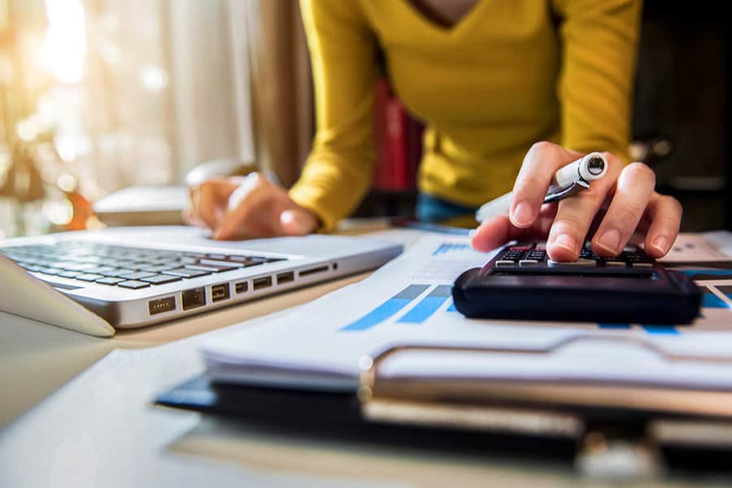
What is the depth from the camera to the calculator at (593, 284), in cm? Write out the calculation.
Edges: (453, 284), (703, 293)
Actual size across the view ≈ 11.4 cm
Size in pixels = √((703 − 453)² + (293 − 284)²) = 250 px
Focal length ≈ 560 px
Depth = focal length × actual size ÷ size in pixels = 560 × 11.4 ÷ 250 = 25.5 cm
